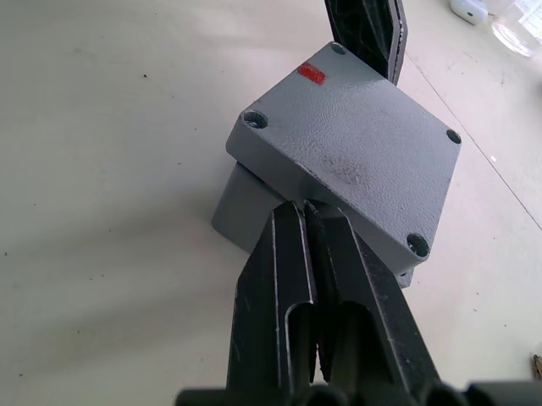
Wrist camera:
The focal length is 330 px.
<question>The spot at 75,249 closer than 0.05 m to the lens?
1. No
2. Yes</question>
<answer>1. No</answer>
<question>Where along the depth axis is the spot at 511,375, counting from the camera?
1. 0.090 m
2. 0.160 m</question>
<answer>2. 0.160 m</answer>
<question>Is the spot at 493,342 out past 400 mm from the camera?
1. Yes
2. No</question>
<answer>2. No</answer>
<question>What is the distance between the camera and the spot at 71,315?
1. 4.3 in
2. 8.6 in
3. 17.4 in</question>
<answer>1. 4.3 in</answer>
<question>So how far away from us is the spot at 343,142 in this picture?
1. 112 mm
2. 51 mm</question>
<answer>1. 112 mm</answer>
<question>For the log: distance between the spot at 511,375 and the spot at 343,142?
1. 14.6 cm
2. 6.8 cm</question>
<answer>1. 14.6 cm</answer>
